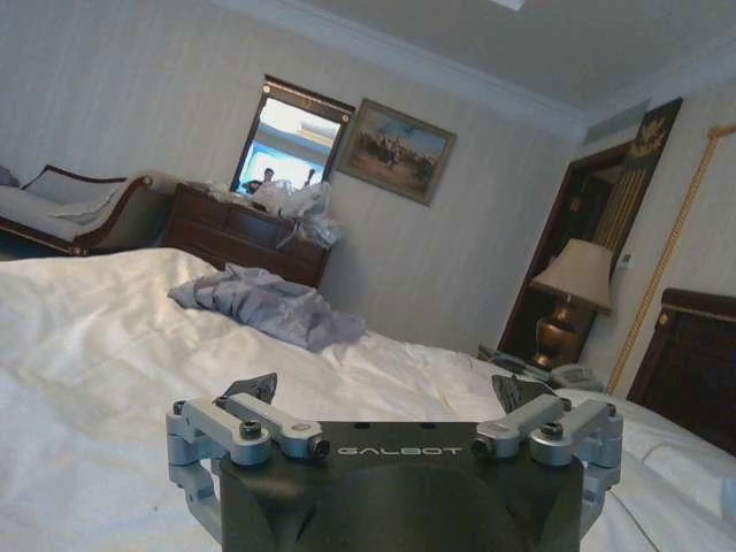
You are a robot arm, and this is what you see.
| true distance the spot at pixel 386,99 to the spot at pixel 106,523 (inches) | 142.9 |
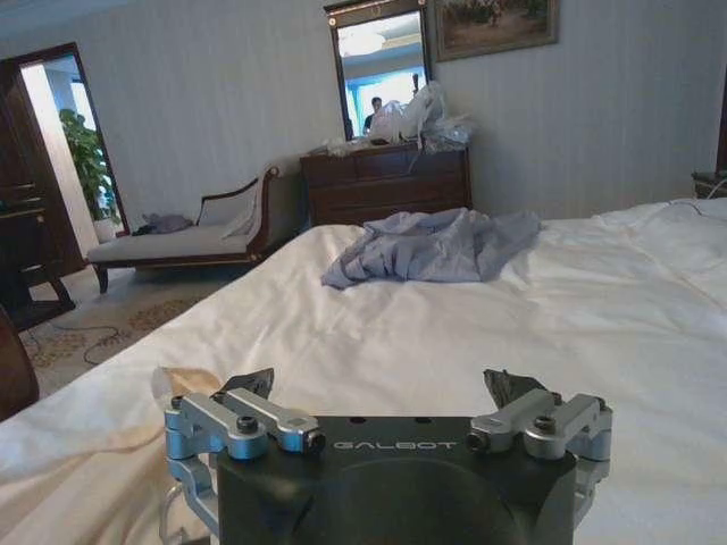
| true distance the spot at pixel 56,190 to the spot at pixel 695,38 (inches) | 215.3 |
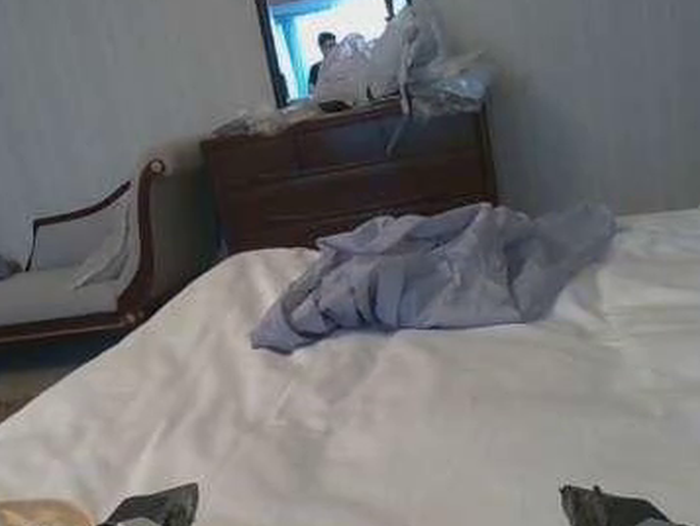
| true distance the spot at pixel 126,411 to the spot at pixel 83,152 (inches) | 126.5 |
